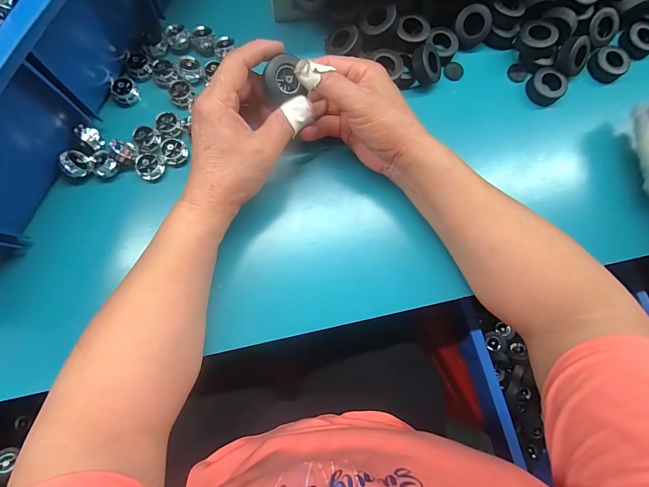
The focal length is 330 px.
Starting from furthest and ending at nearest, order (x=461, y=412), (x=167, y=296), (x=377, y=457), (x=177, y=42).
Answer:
(x=461, y=412) → (x=177, y=42) → (x=377, y=457) → (x=167, y=296)

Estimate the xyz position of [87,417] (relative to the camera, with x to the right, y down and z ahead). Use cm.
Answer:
(-15.4, 11.3, 21.1)

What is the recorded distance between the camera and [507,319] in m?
0.29

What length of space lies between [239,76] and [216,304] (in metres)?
0.19

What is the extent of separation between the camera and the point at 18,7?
22.0 centimetres

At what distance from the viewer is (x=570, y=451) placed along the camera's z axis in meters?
0.21

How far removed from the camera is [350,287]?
31.2cm

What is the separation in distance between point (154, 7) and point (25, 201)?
220 mm

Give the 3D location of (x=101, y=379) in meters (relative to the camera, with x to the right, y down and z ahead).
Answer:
(-0.150, 0.091, 0.219)

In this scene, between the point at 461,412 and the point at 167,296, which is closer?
the point at 167,296

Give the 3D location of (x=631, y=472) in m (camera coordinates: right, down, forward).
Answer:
(0.167, 0.125, 0.178)

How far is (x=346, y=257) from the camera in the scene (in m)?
0.32

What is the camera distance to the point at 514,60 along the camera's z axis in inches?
14.75

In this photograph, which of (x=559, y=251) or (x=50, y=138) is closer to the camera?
(x=559, y=251)

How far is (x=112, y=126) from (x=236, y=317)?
0.23 m

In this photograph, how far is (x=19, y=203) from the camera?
279 mm

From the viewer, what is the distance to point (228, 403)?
17.32 inches

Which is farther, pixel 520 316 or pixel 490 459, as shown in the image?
pixel 520 316

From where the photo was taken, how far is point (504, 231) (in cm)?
25.9

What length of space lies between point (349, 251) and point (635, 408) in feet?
0.73

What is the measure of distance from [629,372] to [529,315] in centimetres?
7.1

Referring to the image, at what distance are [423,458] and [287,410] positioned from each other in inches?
9.32

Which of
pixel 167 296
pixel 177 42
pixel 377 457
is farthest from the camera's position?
pixel 177 42
